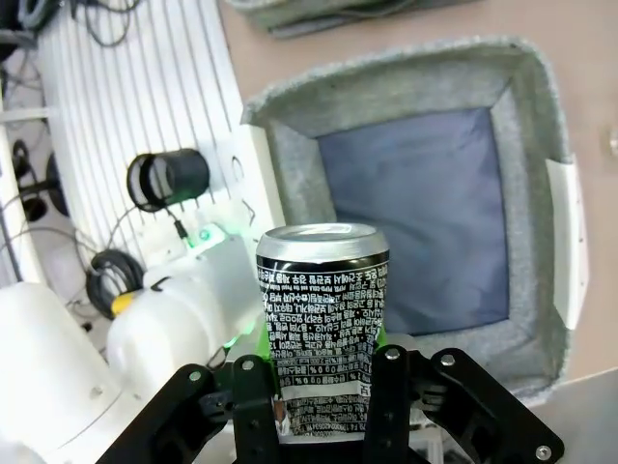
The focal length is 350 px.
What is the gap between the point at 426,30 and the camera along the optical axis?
27.8 centimetres

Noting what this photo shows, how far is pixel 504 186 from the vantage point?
292 mm

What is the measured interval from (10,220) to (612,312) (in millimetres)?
915

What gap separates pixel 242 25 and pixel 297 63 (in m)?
0.080

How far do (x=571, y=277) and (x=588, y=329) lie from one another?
0.146m

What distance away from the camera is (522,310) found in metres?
0.311

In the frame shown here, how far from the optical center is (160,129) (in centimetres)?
41.7

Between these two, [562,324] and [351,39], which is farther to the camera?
[351,39]

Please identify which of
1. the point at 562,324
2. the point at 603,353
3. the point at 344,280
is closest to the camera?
the point at 344,280

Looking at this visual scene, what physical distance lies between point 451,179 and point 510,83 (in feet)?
0.346

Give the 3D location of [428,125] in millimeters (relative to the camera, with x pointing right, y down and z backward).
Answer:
(105, -103, -297)

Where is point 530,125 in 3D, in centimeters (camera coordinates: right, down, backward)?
(18.8, -9.8, -25.3)

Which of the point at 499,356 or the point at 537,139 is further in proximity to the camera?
the point at 499,356

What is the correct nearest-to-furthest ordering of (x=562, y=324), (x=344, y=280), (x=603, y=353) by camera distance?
(x=344, y=280) → (x=562, y=324) → (x=603, y=353)

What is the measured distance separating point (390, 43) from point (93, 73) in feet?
1.435

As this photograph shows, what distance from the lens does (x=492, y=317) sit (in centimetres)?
32.7

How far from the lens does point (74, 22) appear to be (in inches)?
16.07

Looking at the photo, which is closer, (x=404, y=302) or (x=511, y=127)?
(x=511, y=127)

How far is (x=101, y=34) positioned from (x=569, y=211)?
0.621 m

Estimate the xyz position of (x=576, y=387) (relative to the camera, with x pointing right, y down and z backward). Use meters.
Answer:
(0.321, 0.180, -0.312)

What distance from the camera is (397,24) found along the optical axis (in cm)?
28.5

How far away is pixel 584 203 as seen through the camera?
0.272 metres

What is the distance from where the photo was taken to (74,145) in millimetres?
461
